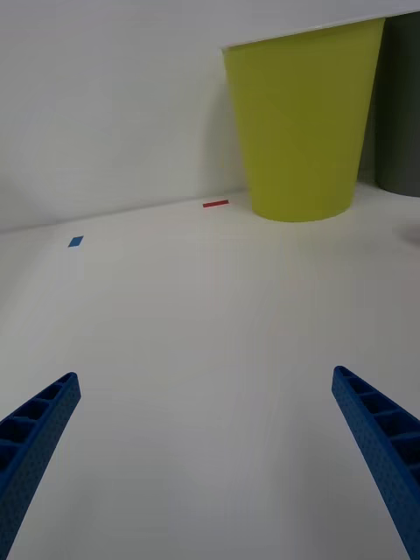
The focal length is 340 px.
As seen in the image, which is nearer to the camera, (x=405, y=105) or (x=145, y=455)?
(x=145, y=455)

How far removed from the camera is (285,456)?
21.5cm

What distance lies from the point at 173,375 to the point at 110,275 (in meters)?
0.21

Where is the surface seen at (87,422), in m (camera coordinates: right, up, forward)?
(-0.091, -0.106, 0.259)

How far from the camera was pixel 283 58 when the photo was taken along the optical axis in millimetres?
372

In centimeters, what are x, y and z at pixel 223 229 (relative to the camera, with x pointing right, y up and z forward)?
(2.2, 7.8, 51.5)

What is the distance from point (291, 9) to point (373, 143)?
0.800 ft

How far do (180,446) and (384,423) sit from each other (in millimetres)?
148

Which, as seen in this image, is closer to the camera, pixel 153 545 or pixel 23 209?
pixel 153 545

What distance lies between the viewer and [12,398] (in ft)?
0.95

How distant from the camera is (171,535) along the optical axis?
0.19m

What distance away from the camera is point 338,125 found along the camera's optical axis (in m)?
0.42

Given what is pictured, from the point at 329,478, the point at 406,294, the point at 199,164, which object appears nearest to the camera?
the point at 329,478

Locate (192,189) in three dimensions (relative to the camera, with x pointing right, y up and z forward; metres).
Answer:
(-0.029, 0.170, 0.632)

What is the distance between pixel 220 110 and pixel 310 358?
45.0cm

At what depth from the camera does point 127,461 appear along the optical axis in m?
0.23

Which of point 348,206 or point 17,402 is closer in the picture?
point 17,402

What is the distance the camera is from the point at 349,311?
31.9 centimetres

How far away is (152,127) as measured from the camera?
1.865 ft

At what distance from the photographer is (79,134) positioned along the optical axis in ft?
1.85

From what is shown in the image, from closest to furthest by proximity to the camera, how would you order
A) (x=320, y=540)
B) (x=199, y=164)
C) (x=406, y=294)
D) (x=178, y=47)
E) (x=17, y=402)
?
(x=320, y=540) → (x=17, y=402) → (x=406, y=294) → (x=178, y=47) → (x=199, y=164)

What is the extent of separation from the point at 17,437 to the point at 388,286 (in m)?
0.34

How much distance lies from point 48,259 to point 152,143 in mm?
258
